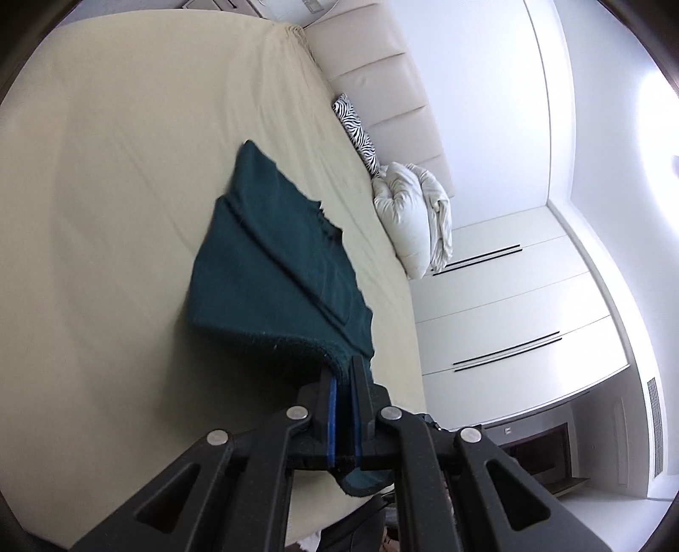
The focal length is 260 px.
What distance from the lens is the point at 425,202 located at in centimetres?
143.7

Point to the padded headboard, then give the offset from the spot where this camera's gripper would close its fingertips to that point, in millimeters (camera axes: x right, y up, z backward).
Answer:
(382, 85), offset (285, 1384, -1165)

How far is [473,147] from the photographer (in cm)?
176.0

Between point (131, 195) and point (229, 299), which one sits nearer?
point (131, 195)

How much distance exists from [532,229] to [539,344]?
4.128ft

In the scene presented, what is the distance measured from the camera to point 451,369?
2000 mm

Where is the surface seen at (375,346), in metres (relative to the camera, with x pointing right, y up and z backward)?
(0.108, -0.161, -0.752)

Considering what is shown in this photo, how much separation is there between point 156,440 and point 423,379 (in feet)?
7.24

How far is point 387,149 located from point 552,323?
203.5 centimetres

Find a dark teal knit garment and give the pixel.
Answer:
[272, 272]

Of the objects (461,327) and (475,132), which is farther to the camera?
(461,327)

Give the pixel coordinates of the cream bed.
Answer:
(119, 178)

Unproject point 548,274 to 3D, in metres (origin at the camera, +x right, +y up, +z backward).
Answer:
(2.029, 0.165, -1.917)

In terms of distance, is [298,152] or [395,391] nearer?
[298,152]

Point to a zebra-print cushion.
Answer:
(361, 136)

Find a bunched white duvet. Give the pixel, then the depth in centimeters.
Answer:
[416,221], 140.2 centimeters

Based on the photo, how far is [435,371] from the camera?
6.741 ft

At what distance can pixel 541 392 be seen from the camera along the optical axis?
60.50 inches

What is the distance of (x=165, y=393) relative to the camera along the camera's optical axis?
16.7cm

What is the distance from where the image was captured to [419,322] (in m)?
2.34

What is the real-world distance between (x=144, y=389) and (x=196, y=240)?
0.16 metres

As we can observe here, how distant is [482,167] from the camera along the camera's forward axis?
1.91 meters
